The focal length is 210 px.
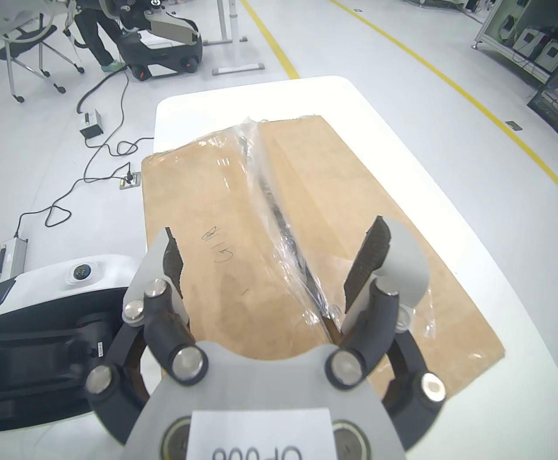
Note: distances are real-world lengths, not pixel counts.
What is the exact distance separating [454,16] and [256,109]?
497.0 cm

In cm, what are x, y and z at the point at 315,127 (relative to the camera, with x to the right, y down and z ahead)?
(4.6, -13.3, 26.9)

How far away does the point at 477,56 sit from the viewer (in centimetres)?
220.3

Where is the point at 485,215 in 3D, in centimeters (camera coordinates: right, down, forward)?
(117.1, -7.7, 114.6)

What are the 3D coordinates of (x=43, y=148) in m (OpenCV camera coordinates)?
(-1.677, -0.580, 1.283)

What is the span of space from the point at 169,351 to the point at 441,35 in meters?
4.148

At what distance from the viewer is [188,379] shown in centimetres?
5.3

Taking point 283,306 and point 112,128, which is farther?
point 112,128

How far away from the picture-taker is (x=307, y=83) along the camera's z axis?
0.630m

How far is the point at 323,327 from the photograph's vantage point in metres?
0.151

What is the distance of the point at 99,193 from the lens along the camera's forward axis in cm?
112.1

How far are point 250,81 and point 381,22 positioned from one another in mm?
2396

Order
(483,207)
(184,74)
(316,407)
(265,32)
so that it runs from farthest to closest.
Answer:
(265,32) > (184,74) > (483,207) > (316,407)

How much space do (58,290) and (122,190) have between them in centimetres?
75.2

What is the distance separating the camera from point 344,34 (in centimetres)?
229.7

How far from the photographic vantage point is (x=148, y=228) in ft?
0.630

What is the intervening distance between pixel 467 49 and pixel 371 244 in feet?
12.722

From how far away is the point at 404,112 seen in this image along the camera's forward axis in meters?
1.579

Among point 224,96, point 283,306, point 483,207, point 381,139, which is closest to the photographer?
point 283,306

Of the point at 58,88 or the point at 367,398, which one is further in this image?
the point at 58,88

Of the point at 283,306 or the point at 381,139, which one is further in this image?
the point at 381,139

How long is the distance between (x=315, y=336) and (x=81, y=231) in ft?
4.468

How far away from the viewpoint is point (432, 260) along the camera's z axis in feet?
0.595
